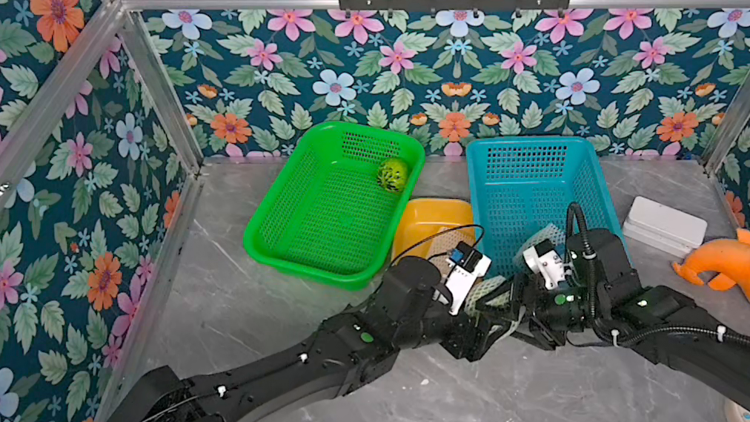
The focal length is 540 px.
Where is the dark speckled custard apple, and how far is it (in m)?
(391, 176), 1.111 m
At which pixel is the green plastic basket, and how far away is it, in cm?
(328, 218), 111.7 cm
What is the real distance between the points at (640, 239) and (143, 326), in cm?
97.8
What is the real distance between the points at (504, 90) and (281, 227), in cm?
53.4
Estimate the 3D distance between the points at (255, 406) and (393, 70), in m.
0.762
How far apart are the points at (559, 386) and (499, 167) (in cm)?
46.0
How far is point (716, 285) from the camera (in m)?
1.005
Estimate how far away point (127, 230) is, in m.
1.025
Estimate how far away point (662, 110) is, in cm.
116.8
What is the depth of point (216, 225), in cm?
111.9
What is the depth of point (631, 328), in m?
0.617
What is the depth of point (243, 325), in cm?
97.1
